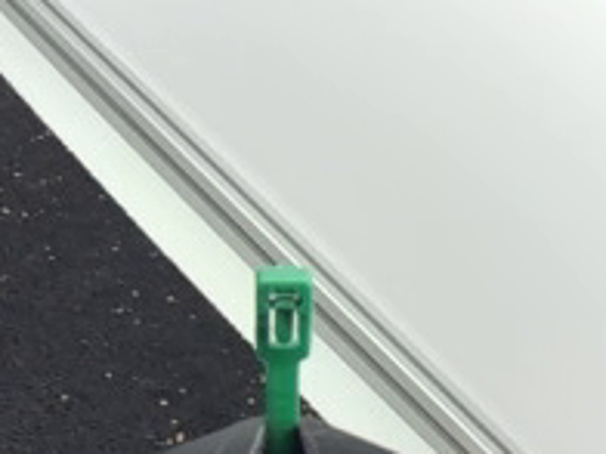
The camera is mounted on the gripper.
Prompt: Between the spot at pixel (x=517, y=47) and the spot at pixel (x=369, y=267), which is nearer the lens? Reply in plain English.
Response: The spot at pixel (x=517, y=47) is closer.

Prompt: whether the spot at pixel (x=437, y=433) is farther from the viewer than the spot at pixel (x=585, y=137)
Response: Yes

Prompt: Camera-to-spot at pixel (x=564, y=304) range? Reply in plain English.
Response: About 54.4 cm from the camera.

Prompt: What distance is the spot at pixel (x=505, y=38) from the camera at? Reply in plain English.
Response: The spot at pixel (x=505, y=38) sits about 51.0 cm away.

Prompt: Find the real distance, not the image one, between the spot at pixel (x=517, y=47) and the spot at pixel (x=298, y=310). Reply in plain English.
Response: I'd say 45.6 cm.

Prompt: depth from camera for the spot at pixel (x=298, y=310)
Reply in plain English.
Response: It's about 10.8 cm away.

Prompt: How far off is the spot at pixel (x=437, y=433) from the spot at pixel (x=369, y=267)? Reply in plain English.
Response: Roughly 16.2 cm.

